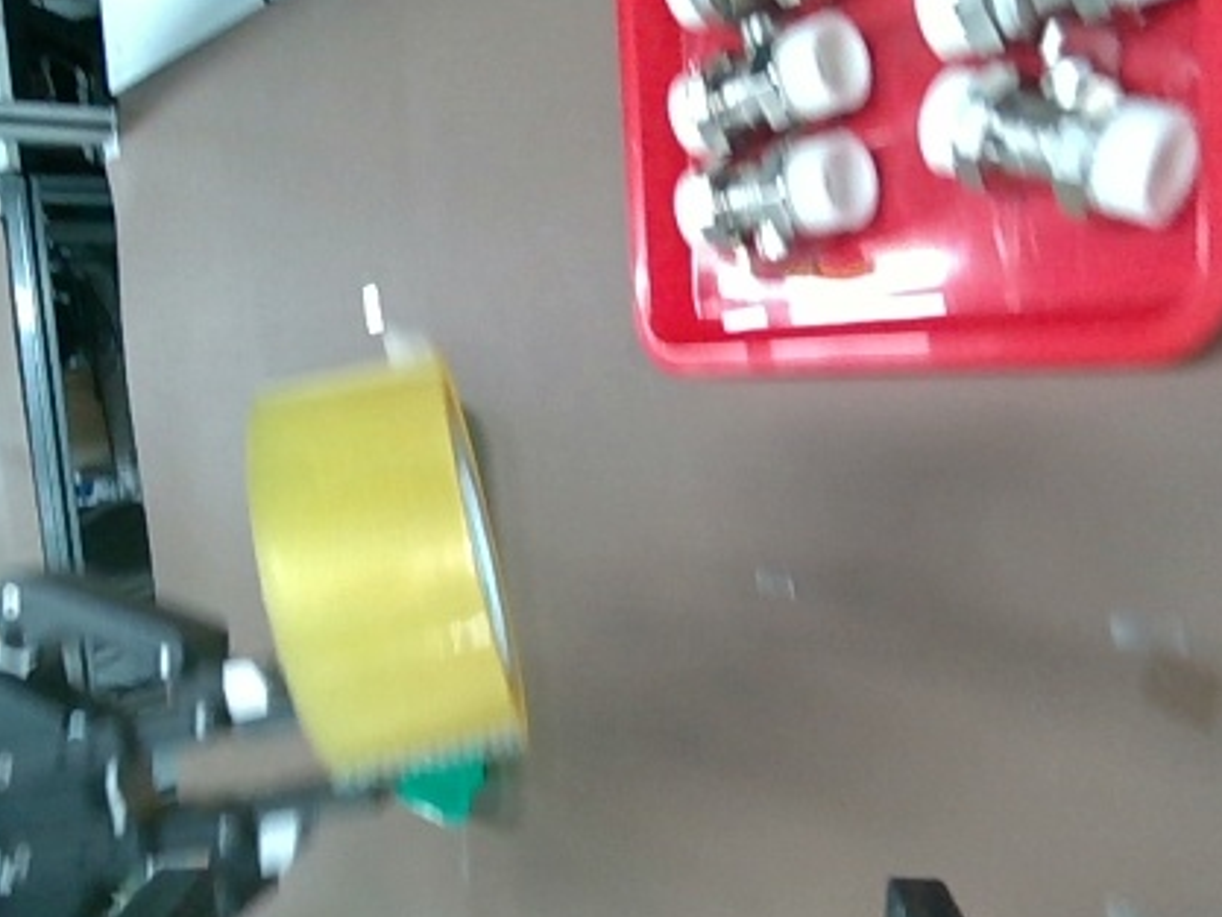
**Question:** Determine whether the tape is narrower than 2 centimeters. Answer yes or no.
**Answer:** No

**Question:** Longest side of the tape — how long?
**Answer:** 9.4 centimeters

